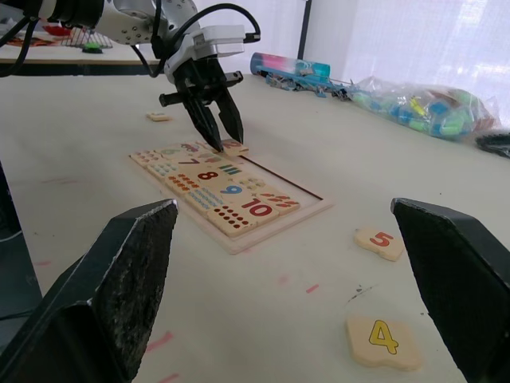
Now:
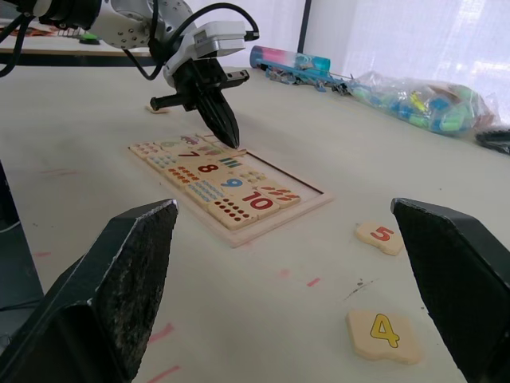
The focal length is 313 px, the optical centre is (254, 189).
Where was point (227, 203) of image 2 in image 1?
[226, 210]
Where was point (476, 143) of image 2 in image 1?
[477, 147]
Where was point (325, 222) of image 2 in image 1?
[324, 228]
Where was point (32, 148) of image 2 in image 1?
[34, 157]
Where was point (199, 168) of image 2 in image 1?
[199, 176]
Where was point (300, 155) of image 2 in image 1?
[300, 162]
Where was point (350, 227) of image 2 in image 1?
[349, 232]
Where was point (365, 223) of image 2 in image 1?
[364, 229]
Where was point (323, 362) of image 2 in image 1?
[321, 369]
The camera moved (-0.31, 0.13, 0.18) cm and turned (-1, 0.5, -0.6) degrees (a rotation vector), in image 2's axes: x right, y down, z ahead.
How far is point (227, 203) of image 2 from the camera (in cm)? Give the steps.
Match in image 1: (226, 210)
Lens distortion: small
Without the rotation = (226, 210) rotated by (1, -0.5, 0.6) degrees = (223, 204)
Disparity in x = 223 - 227 = -4 px, too small to triangulate
Estimated depth: about 26.2 cm
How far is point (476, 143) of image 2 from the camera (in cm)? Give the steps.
Match in image 1: (477, 147)
Lens distortion: small
Without the rotation = (477, 147) rotated by (1, -0.5, 0.6) degrees = (474, 144)
Disparity in x = 474 - 476 = -2 px, too small to triangulate
Estimated depth: about 52.6 cm
